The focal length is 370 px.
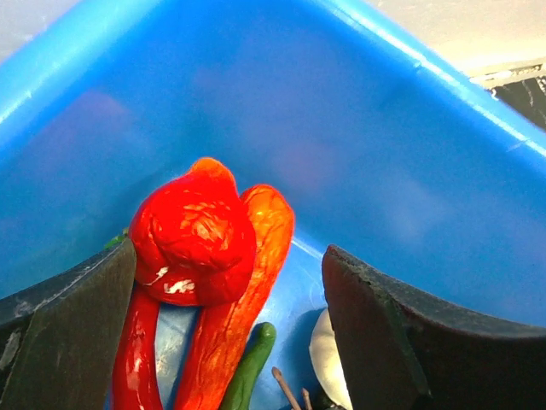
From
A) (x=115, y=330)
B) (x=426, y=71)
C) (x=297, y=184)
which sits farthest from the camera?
(x=297, y=184)

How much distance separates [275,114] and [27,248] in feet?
0.408

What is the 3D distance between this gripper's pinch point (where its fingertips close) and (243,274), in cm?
1.0

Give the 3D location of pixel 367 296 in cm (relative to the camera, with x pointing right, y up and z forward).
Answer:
(2.4, -2.4, 9.9)

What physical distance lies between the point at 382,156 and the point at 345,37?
5.9cm

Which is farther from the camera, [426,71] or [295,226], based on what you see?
[295,226]

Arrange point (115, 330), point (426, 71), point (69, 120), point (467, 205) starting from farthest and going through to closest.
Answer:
point (467, 205), point (426, 71), point (115, 330), point (69, 120)

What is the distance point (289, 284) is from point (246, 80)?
0.369 feet

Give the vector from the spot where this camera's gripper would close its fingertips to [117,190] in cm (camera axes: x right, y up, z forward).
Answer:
(-5.1, 2.7, 1.2)

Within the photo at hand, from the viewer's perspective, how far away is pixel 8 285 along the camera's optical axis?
0.379 ft

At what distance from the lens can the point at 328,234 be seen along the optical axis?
231 millimetres

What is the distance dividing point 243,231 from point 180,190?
0.029 meters

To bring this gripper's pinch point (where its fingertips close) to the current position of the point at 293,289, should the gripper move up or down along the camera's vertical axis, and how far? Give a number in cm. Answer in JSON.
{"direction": "down", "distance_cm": 2.8}

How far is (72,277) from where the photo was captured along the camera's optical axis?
0.326 feet

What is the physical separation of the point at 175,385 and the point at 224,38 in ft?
0.523

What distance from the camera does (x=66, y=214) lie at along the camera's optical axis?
12.7cm

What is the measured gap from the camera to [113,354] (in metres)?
0.117

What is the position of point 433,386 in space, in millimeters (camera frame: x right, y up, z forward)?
(28, -32, 67)

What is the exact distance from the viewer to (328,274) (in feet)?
0.450

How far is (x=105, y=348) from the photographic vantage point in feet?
0.358

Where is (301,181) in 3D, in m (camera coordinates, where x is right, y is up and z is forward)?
(0.015, 0.013, 0.211)

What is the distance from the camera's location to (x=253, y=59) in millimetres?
167

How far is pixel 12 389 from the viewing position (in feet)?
0.205

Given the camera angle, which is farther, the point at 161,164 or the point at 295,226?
the point at 295,226

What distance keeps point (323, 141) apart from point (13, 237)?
140 mm

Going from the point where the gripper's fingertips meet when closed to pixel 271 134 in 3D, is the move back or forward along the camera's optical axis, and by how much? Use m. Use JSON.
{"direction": "forward", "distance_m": 0.048}
